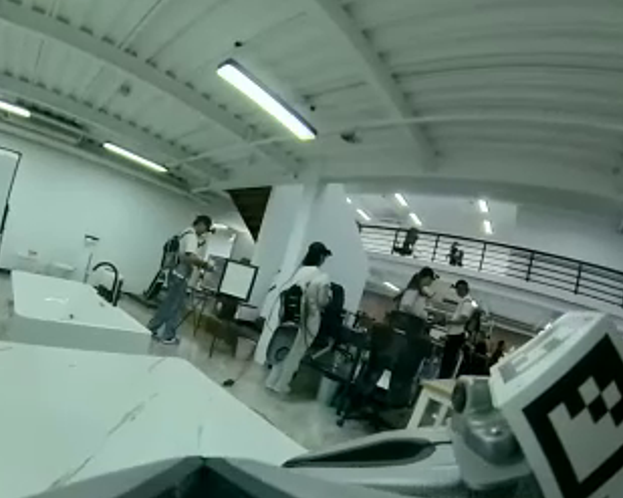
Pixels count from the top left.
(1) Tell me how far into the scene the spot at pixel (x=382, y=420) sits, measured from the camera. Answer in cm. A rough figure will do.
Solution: The spot at pixel (x=382, y=420) sits about 293 centimeters away.
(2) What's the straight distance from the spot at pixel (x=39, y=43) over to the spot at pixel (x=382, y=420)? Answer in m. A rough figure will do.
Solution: Estimated: 5.31 meters.
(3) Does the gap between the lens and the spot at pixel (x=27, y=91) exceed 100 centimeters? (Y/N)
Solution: Y
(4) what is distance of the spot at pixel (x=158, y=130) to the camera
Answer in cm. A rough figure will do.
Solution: 409 centimeters, roughly.
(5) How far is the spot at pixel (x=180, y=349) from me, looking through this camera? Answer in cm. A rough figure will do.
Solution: 318 centimeters from the camera.
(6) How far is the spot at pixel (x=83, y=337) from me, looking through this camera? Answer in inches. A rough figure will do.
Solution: 47 inches, roughly.
